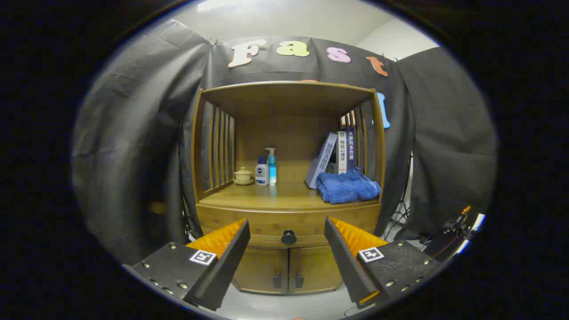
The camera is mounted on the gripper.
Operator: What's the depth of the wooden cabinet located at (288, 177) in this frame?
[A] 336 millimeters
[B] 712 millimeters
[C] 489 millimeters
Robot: B
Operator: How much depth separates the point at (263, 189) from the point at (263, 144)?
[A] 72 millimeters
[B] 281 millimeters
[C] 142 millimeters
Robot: C
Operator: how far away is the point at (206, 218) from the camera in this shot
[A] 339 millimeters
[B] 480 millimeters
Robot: A
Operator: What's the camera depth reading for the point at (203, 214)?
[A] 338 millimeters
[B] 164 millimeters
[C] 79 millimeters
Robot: A
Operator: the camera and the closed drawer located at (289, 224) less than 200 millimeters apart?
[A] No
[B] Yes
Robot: A
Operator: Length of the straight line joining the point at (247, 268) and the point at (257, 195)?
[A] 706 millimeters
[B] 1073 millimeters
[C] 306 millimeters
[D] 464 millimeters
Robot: C
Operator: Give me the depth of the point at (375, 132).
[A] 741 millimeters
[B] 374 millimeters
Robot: B
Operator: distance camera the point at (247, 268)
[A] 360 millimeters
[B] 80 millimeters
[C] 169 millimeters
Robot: A
